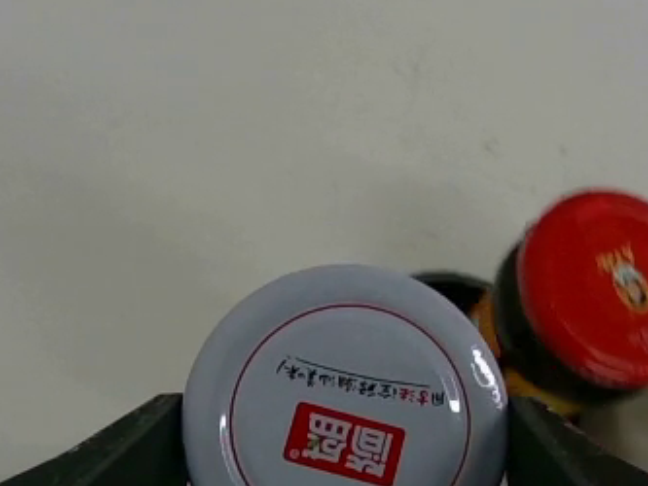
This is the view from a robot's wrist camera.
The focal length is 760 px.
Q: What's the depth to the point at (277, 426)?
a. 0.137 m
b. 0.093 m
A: a
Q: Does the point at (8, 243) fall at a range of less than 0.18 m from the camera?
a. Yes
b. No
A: b
